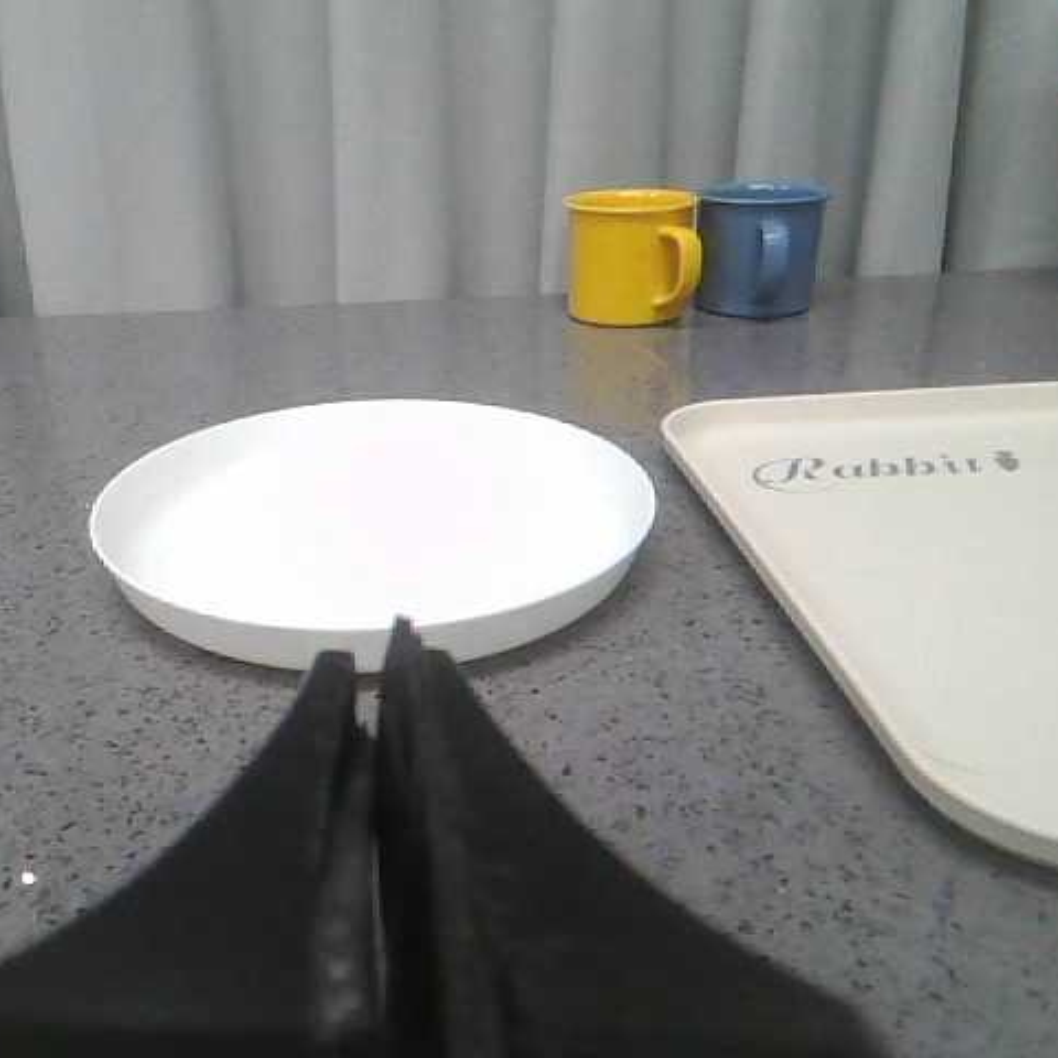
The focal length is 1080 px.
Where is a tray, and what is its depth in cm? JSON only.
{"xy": [911, 523], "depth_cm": 35.6}
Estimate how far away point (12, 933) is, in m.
0.21
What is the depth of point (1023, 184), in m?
0.71
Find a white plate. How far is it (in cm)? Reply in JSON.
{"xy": [281, 534], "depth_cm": 37.8}
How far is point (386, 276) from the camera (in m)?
0.71
